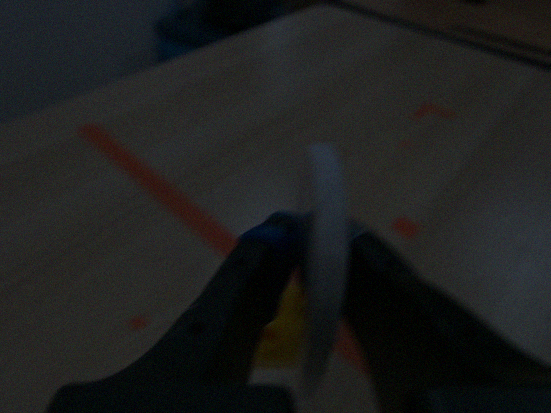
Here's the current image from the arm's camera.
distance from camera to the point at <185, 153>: 33.5 centimeters
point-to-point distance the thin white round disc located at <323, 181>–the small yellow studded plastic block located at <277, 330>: 7.7 centimeters
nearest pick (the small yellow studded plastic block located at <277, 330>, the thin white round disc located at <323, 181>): The thin white round disc
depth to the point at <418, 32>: 57.8 centimeters
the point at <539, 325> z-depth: 22.9 centimeters
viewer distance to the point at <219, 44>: 50.5 centimeters
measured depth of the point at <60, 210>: 28.0 centimeters
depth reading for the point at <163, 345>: 7.8 centimeters
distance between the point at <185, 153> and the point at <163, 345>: 28.0 centimeters
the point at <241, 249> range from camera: 12.3 centimeters
